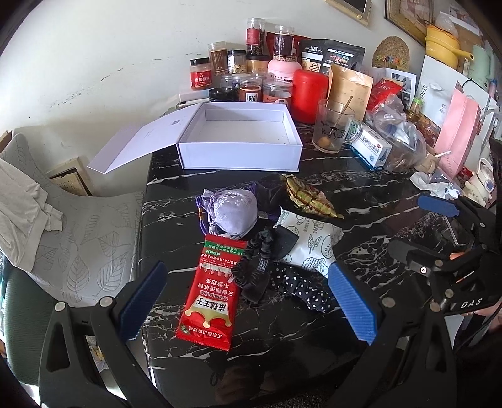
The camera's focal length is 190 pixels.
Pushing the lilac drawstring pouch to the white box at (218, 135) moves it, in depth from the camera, farther
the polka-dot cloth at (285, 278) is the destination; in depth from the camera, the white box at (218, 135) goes closer
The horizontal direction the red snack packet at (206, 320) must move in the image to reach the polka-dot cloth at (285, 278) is right.
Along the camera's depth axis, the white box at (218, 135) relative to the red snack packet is farther.
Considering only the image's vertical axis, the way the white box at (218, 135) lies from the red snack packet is up.
